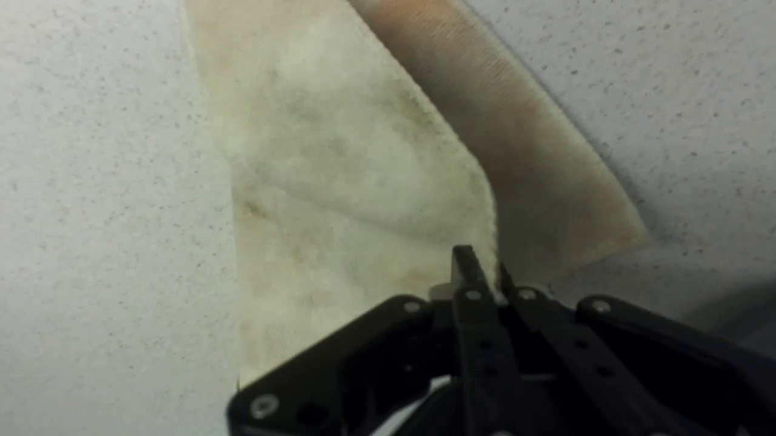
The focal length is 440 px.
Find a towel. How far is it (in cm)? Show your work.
Position in the image: (405, 150)
Edges: (232, 190), (584, 140)
Size in the image = sqrt((584 - 232)^2 + (190 - 140)^2) = 356 px
Real size: about 18.5 cm
Distance from the camera = focal length * real size / size in the image = 440 * 18.5 / 356 = 22.9 cm
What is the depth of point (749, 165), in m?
0.20
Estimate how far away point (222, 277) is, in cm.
27.5
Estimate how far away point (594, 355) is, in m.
0.09
